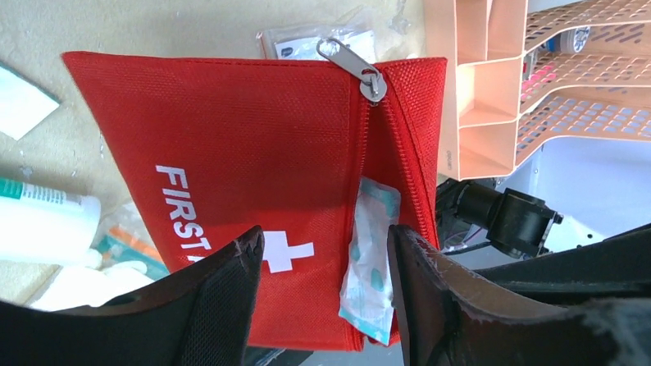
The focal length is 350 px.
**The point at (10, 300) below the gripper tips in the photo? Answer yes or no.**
Yes

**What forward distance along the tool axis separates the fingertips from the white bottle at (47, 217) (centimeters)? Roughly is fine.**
3 centimeters

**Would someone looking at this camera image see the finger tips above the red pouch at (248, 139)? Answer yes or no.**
No

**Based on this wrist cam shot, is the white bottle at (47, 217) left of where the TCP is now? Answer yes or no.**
Yes

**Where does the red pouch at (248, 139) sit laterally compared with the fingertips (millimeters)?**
Left: 29 millimeters

